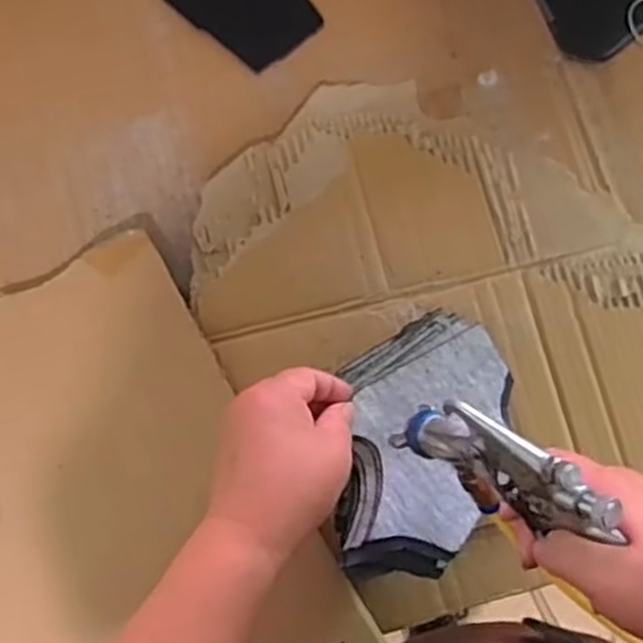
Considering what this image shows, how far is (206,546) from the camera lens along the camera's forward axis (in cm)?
38.7

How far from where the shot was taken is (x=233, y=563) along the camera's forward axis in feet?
1.25

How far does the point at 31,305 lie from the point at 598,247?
1.458 ft

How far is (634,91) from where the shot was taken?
0.64 m

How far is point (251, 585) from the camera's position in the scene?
15.03 inches

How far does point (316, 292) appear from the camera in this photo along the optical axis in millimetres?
603

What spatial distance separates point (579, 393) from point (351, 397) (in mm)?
213

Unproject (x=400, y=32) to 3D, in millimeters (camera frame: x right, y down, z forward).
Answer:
(66, -245, 654)

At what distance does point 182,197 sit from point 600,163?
1.121 feet

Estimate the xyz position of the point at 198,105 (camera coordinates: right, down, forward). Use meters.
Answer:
(-0.103, -0.180, 0.641)

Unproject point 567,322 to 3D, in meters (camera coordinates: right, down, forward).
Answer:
(0.189, 0.000, 0.603)

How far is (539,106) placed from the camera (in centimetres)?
64.0

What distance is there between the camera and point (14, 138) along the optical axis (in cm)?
63.7

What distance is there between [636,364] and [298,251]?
271 mm

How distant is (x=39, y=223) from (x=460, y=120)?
1.165ft

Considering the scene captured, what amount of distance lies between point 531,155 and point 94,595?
1.551 feet

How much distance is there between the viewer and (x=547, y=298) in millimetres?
607

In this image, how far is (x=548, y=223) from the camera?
619 millimetres
